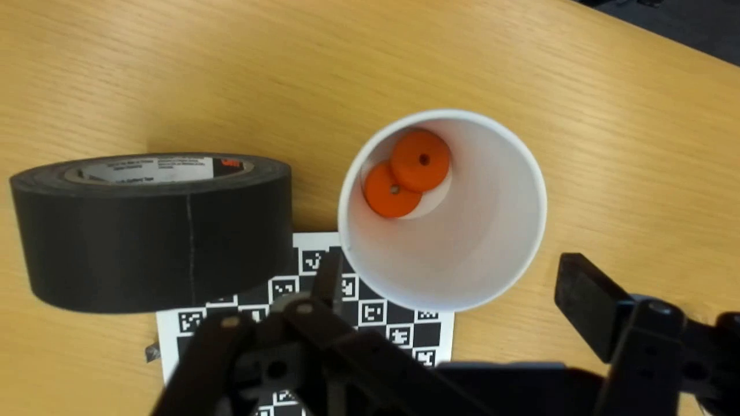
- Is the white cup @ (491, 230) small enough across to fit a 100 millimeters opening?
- yes
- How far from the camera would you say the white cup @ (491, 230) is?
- Maybe 0.215 meters.
